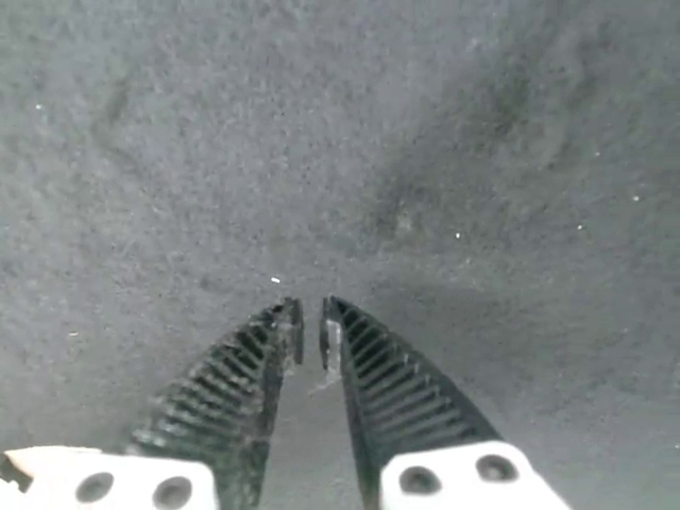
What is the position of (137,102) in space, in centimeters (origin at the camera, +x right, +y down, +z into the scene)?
(-5.5, -3.9, 12.4)

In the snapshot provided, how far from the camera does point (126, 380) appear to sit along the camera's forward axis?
0.179 meters

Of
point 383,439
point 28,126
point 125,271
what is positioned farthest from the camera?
point 125,271

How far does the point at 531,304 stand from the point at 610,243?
0.092 ft

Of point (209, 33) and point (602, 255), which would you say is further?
point (602, 255)

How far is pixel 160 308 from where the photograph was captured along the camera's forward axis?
159 mm

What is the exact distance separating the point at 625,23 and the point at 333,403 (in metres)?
0.144

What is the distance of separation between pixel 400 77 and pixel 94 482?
0.102 m

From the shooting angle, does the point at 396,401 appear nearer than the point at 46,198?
Yes

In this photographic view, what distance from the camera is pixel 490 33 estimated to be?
0.109 m

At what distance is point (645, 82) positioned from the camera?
11.1 cm

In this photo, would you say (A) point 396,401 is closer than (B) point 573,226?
Yes

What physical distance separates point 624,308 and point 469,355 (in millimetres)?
49

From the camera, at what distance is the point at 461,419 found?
88 mm

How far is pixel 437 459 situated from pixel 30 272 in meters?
0.144

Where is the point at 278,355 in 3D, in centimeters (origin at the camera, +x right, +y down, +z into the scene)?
(-1.7, 2.3, 11.1)

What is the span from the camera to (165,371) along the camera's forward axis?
17.5 centimetres

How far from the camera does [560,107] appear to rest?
11.6 cm

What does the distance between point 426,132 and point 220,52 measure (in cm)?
5.4

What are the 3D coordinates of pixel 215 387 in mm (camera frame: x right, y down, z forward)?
(-27, 26, 95)

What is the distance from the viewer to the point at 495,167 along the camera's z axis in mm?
125

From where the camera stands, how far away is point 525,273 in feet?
0.463

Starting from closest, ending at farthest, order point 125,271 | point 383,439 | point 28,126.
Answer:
1. point 383,439
2. point 28,126
3. point 125,271
